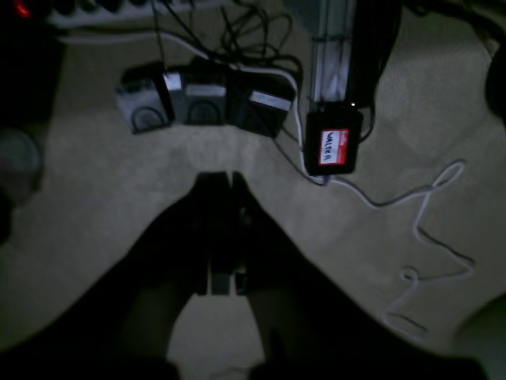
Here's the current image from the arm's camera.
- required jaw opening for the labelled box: 0.105 m.
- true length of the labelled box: 0.153 m.
